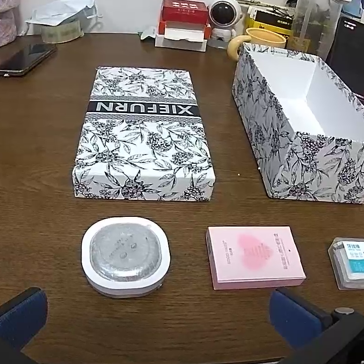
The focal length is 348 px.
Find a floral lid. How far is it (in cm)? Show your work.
Pixel: (144, 132)
Opposite edges: (81, 131), (205, 136)
Span in pixels = sqrt((205 - 81)^2 + (136 - 131)^2) = 124 px
True span ≈ 14.8 cm
Depth = focal length * true span / span in pixels = 348 * 14.8 / 124 = 41.5 cm
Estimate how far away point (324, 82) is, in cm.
49.5
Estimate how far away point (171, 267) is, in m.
0.326
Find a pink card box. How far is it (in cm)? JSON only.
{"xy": [256, 256], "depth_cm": 31.9}
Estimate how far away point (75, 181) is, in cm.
35.4
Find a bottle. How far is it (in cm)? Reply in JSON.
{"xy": [320, 3], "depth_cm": 55.2}
